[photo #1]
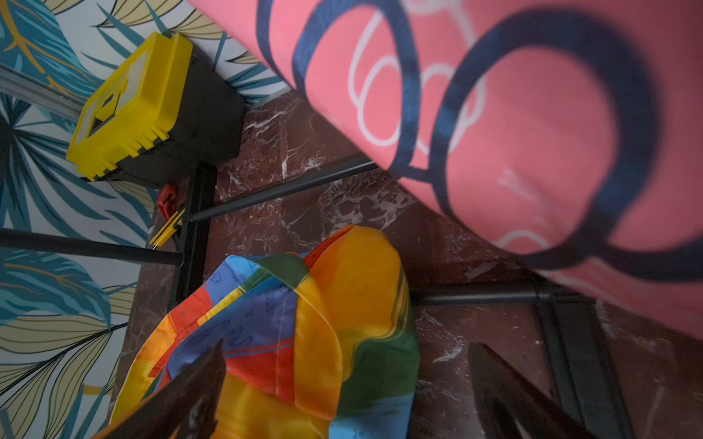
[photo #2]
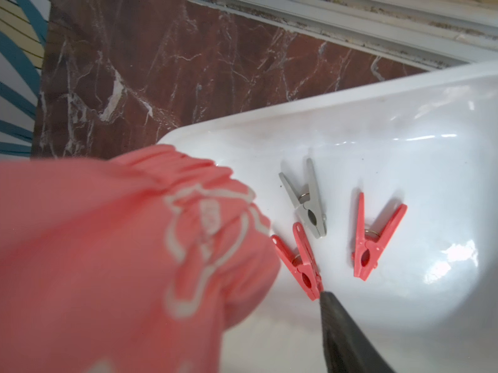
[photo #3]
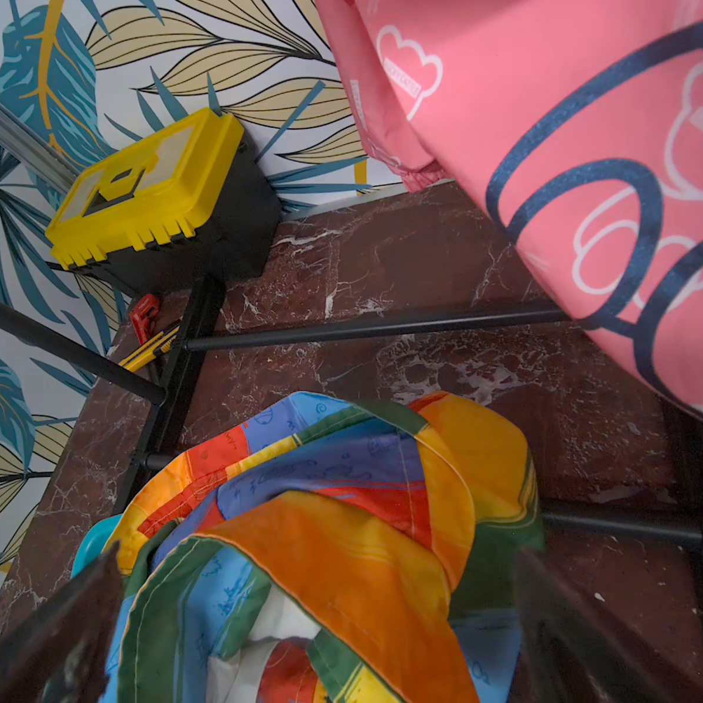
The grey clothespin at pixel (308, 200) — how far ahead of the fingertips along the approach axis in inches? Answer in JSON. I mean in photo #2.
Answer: {"estimate_in": 3.0}
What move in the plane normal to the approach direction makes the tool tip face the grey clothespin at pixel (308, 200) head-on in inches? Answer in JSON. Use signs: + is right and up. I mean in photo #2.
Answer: {"right_in": 1.3, "up_in": 0.2}
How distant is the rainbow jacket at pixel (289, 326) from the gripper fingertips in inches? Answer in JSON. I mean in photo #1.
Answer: {"estimate_in": 1.9}
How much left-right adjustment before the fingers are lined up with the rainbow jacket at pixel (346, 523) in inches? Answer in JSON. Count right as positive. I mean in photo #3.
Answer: {"right_in": 0.5}
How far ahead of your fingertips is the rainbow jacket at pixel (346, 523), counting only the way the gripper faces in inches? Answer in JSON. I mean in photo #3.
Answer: {"estimate_in": 2.2}
